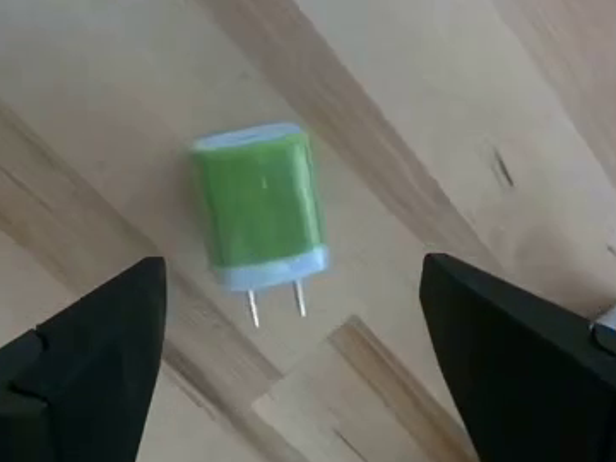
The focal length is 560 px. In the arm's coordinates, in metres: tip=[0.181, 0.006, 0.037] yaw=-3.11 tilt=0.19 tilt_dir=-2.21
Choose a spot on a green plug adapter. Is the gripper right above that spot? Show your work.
Green plug adapter: pixel (259, 221)
Where the gripper would land: (289, 249)
Offset right in the picture ≈ -0.008 m
Offset up in the picture ≈ 0.006 m
Picture right, in the arm's axes = (cos(yaw), sin(yaw)) = (cos(-3.11), sin(-3.11)) = (-1.000, -0.032)
Picture up, in the arm's axes = (-sin(yaw), cos(yaw)) = (0.032, -1.000)
Move = offset right * picture right + offset up * picture up = -0.008 * (-1.000, -0.032) + 0.006 * (0.032, -1.000) = (0.008, -0.006) m
New position = tip + move = (0.181, 0.006) + (0.008, -0.006) = (0.189, 0.000) m
Length of the move = sqrt(0.008^2 + (-0.006)^2) = 0.010 m
Lined up (within 0.02 m)? 0.010 < 0.02, so yes
